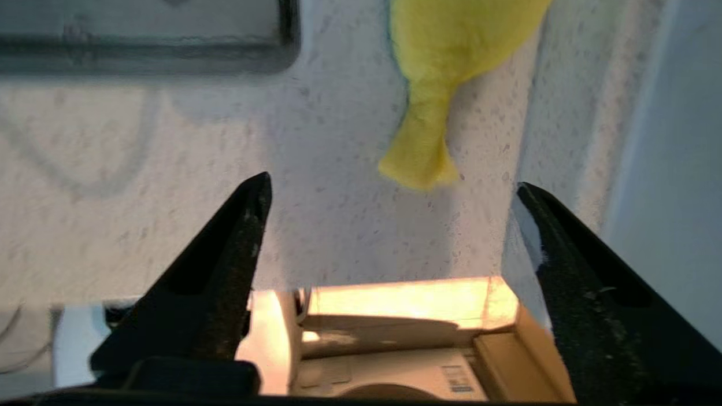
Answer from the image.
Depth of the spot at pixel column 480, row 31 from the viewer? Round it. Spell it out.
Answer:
Fifteen centimetres.
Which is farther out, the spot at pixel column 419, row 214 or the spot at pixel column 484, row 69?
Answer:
The spot at pixel column 419, row 214.
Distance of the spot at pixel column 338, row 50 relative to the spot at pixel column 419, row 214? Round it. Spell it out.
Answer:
Nine centimetres.
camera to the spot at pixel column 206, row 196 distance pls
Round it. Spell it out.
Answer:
Seventeen centimetres.
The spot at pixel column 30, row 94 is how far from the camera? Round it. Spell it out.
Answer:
Fifteen centimetres.
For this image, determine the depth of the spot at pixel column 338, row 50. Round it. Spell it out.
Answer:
Sixteen centimetres.
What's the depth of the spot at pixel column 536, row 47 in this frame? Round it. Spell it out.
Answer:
Seventeen centimetres.
